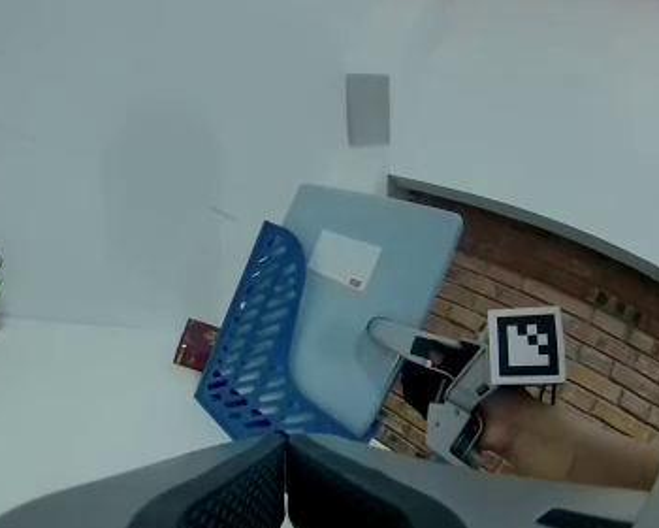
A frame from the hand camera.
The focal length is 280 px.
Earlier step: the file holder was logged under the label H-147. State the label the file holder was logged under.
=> Label H-147
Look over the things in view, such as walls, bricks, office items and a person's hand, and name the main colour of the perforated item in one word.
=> Blue
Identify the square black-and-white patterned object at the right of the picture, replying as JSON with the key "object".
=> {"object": "fiducial marker"}
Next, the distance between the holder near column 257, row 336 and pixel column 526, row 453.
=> Approx. 33.5 centimeters.
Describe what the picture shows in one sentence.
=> A hand using a gripper device with a square marker on it reaches toward a pale blue folder in a blue perforated file holder, beside white surfaces and a brick-patterned area.
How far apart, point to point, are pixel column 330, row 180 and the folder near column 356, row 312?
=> Approx. 68.2 centimeters.
